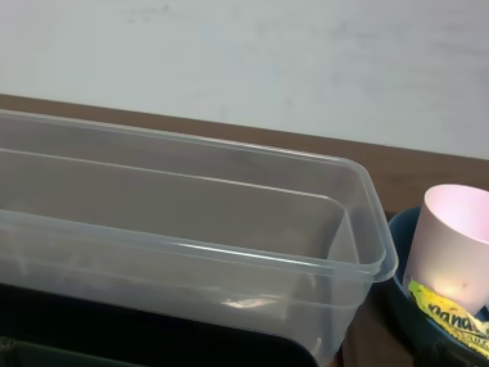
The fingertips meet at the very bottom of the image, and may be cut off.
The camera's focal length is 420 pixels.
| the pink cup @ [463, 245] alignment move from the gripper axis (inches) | right: 6.0 and down: 2.4 |
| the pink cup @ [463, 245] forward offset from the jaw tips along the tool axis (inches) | 6.2 |
